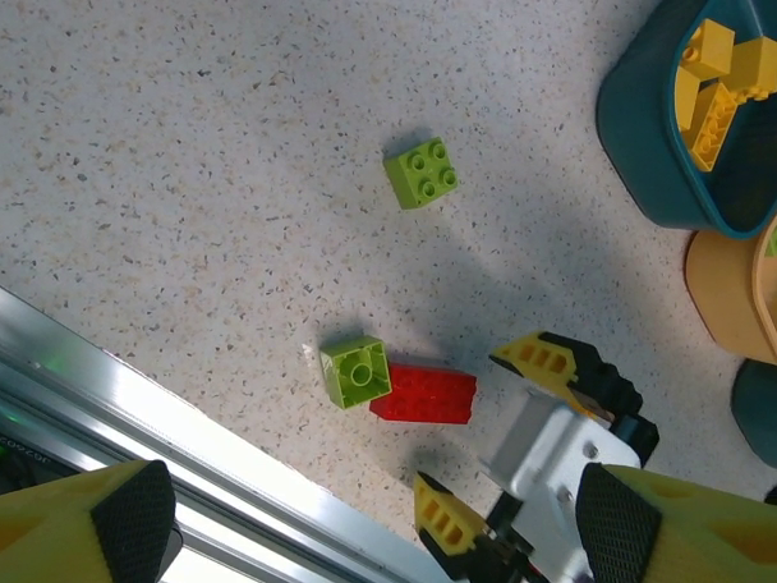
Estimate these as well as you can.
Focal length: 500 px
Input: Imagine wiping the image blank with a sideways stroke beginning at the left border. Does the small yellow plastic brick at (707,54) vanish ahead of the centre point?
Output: no
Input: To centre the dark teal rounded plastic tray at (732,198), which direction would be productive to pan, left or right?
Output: right
